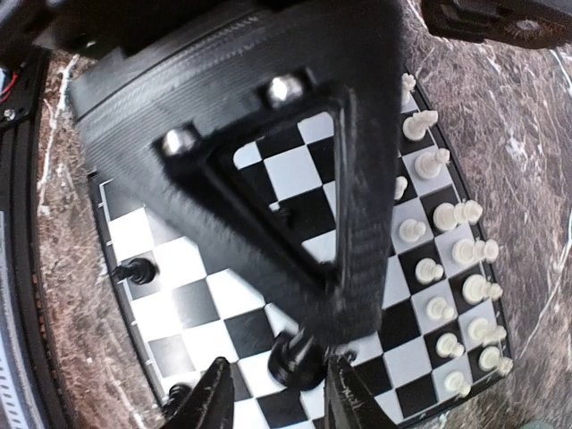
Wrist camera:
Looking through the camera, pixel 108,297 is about 22 cm away.
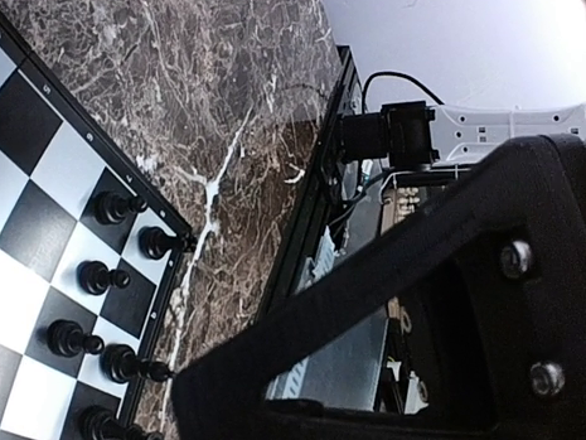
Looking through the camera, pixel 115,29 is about 22 cm away.
